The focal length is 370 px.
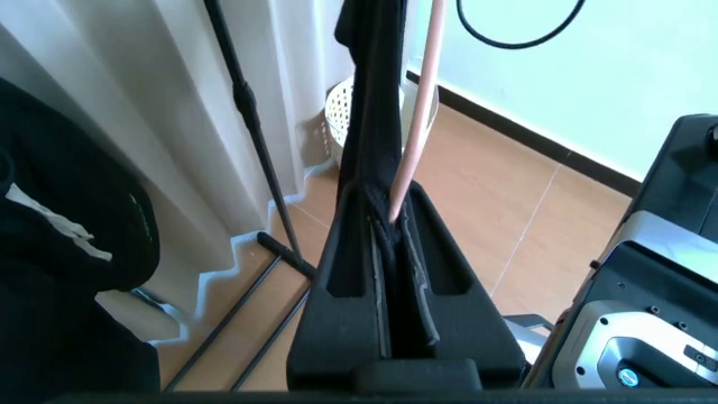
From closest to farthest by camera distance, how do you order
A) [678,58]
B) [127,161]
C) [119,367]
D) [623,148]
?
1. [119,367]
2. [127,161]
3. [678,58]
4. [623,148]

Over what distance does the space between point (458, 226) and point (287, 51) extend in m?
0.888

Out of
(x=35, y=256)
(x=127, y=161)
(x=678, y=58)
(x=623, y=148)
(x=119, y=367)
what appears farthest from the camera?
(x=623, y=148)

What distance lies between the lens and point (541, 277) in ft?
4.263

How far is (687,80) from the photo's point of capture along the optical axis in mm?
1074

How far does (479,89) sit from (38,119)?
1.591 m

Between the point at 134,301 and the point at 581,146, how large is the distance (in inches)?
65.23

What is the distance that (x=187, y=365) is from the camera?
1.157 metres

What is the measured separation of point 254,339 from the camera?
47.17 inches

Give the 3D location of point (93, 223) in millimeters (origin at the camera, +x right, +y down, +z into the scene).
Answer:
(-346, 29, 480)

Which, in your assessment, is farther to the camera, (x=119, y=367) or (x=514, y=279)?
(x=514, y=279)

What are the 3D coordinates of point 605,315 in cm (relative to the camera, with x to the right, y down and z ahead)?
(26.2, 11.9, 37.7)

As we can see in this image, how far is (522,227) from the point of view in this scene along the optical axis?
4.604 feet

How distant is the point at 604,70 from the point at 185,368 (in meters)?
1.686

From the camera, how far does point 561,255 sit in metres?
1.341

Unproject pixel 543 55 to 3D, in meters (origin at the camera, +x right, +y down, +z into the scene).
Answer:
(0.697, -0.541, 1.338)

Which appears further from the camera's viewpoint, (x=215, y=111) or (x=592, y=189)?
(x=592, y=189)

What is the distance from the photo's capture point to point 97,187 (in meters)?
0.534

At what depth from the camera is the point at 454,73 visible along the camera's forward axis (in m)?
1.700

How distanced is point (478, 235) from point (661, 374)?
1.049m

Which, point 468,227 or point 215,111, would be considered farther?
point 468,227

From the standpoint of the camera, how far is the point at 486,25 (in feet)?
4.708

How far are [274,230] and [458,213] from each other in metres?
0.718
